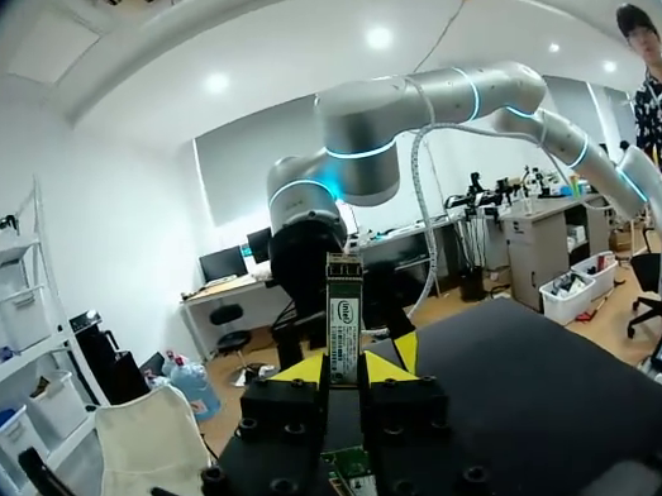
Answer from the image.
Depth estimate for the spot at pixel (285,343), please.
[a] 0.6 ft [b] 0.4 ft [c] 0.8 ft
[c] 0.8 ft
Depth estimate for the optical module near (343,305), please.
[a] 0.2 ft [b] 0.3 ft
[b] 0.3 ft
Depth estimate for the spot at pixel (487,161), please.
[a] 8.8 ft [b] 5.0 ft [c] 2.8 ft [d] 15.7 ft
[a] 8.8 ft
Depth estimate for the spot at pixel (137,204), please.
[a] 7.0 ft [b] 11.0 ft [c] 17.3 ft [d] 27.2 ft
[a] 7.0 ft
